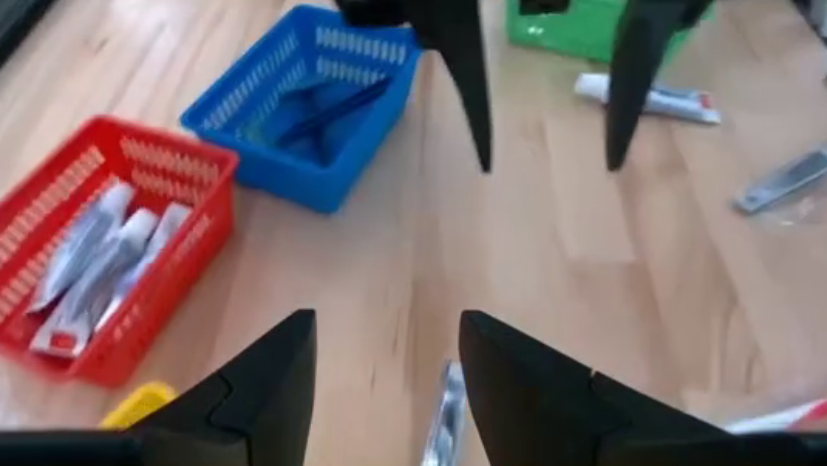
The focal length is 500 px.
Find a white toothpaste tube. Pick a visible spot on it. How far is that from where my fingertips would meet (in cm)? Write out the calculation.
Where the fingertips would meet: at (392, 336), depth ≈ 11.0 cm
White toothpaste tube: at (102, 215), depth ≈ 31.3 cm
Forward = object depth − fingertip depth = 31.3 − 11.0 = 20.3 cm
Right of the fingertips ≈ -16.3 cm
Down from the fingertips ≈ -4.0 cm
Straight-line distance = √(forward² + right² + down²) = √(20.3² + (-16.3)² + (-4.0)²) = 26.3 cm
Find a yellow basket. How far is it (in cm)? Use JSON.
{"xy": [153, 394], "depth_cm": 20.7}
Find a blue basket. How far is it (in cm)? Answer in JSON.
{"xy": [322, 56], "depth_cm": 39.8}
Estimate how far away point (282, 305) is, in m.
0.29
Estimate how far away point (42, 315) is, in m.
0.29
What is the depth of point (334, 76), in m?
0.40
